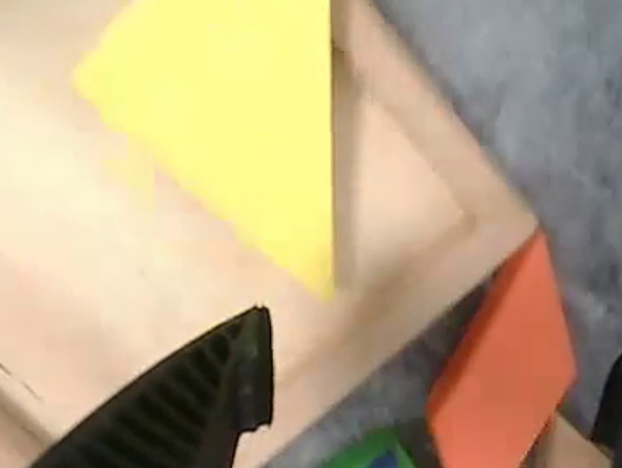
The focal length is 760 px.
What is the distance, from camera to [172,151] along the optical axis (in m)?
0.150

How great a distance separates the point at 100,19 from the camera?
0.487ft

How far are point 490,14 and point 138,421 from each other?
111mm

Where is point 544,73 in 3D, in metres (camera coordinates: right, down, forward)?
(0.051, -0.035, 0.164)

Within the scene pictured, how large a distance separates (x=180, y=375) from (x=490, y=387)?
3.25 inches

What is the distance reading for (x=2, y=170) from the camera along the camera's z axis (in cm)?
15.3

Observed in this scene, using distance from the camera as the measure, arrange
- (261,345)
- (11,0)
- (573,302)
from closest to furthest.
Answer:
1. (261,345)
2. (11,0)
3. (573,302)

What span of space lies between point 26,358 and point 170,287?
0.108 ft

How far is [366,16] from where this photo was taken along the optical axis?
15.0 cm

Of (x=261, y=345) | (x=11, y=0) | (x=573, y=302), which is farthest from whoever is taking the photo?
(x=573, y=302)

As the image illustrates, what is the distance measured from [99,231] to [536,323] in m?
0.095

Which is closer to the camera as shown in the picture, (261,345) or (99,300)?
(261,345)

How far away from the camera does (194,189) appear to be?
152 millimetres

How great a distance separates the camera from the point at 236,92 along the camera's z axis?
14.8cm

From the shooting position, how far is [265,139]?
15.1 cm

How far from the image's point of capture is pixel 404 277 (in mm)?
165

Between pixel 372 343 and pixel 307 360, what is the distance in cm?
1.5

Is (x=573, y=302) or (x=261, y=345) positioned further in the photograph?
(x=573, y=302)

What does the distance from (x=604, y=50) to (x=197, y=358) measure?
0.112 meters

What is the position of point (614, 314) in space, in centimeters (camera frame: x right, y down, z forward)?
(7.1, 1.9, 17.8)

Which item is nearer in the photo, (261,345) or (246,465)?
(261,345)

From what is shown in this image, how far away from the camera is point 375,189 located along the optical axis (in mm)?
160

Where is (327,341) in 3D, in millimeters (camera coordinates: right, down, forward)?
(4, 23, 166)
